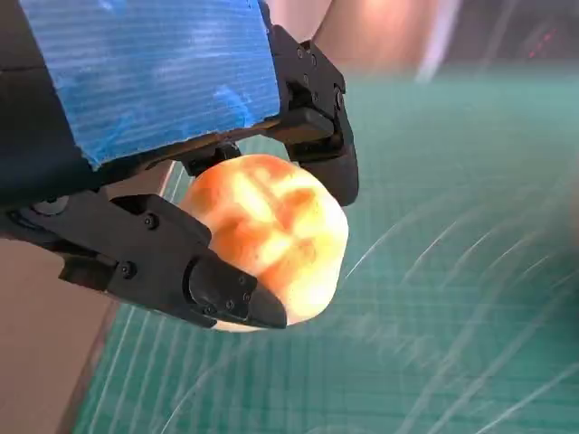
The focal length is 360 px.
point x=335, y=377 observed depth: 18.3 cm.
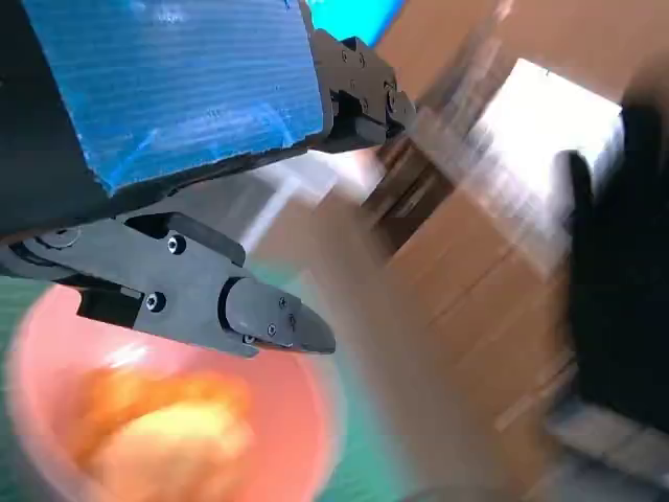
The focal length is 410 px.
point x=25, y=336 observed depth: 20.9 cm.
